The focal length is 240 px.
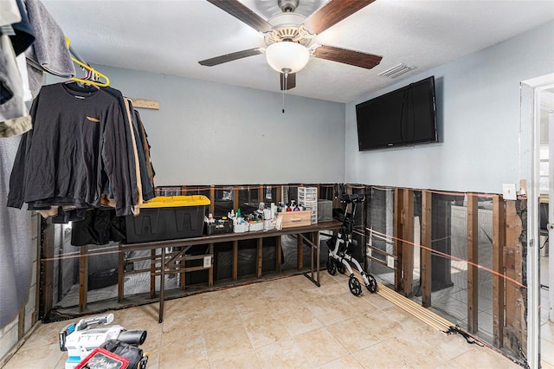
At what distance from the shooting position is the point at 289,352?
2.02 metres

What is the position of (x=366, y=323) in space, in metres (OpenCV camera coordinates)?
(0.88, 1.37, 2.39)

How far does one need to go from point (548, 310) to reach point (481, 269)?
1.11 meters

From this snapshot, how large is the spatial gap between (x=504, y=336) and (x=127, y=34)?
413 centimetres

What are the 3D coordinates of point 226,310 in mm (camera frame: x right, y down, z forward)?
(-542, 1349, 2605)

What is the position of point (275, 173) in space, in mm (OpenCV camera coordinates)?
(-19, -156, 3512)

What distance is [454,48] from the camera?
7.47 feet

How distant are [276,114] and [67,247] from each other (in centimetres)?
292

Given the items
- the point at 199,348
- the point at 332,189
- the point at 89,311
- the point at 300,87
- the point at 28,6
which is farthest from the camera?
the point at 332,189

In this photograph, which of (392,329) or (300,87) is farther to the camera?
(300,87)

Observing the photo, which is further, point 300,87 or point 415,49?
point 300,87

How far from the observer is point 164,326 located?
7.64ft

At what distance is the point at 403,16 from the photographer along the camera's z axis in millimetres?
1816

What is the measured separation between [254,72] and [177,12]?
1.12 m

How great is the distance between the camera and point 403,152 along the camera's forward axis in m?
3.08

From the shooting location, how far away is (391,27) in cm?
195

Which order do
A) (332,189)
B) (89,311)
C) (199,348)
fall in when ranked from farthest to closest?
(332,189), (89,311), (199,348)

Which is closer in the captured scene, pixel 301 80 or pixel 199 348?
pixel 199 348

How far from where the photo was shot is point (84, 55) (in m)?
2.45

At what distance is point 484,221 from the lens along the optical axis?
7.43ft

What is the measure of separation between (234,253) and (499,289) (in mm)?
2749

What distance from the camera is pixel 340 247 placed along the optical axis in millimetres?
3473

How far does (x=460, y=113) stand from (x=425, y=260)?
5.24 ft
